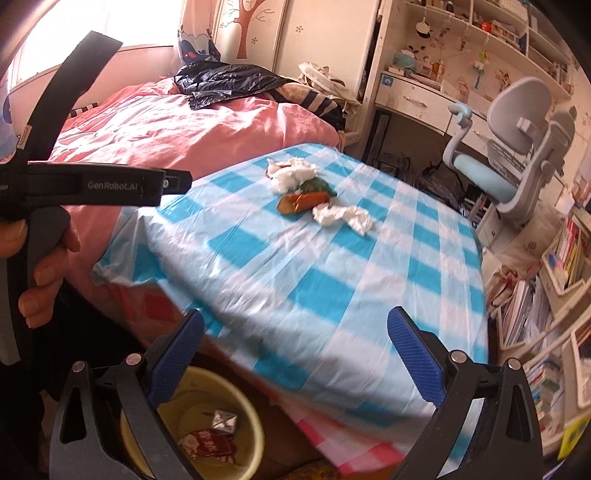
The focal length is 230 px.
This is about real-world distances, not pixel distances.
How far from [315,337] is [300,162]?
0.36 metres

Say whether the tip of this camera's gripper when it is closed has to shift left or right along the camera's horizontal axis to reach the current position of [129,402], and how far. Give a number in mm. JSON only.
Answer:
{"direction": "left", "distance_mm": 50}

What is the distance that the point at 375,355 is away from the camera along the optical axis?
0.17 m

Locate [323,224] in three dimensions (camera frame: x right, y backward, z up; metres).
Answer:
(0.037, -0.304, 0.032)

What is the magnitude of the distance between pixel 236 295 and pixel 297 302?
2.24 inches

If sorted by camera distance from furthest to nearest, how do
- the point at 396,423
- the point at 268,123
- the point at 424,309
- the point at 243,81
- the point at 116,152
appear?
the point at 243,81 > the point at 268,123 > the point at 116,152 > the point at 424,309 > the point at 396,423

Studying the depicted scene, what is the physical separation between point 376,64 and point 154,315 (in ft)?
4.25

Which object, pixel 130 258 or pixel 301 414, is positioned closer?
pixel 130 258

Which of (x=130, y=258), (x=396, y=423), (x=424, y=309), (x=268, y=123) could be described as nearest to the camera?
(x=396, y=423)

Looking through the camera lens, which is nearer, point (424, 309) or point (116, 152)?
point (424, 309)

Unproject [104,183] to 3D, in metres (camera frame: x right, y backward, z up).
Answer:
(-0.091, -0.076, 0.031)

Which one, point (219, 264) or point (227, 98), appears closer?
point (219, 264)

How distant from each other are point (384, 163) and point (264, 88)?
0.94 metres

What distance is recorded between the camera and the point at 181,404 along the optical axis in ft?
1.19

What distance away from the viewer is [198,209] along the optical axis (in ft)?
0.93

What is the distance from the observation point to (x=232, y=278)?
210mm

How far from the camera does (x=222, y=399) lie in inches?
13.94

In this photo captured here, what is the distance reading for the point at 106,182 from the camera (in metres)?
0.08

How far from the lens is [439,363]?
6.3 cm

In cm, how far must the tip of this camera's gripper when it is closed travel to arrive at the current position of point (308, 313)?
7.3

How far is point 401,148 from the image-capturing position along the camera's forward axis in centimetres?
144.3

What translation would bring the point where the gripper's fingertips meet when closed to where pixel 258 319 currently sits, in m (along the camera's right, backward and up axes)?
(-0.033, -0.058, -0.025)

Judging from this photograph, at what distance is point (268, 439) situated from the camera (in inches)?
14.92

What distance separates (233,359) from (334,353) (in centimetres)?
13.1

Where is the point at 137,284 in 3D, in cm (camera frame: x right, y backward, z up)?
(-21.1, -24.9, -4.8)

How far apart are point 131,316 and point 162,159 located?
266 mm

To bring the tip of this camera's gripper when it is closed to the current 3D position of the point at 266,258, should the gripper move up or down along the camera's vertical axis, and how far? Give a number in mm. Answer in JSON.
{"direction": "up", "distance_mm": 26}
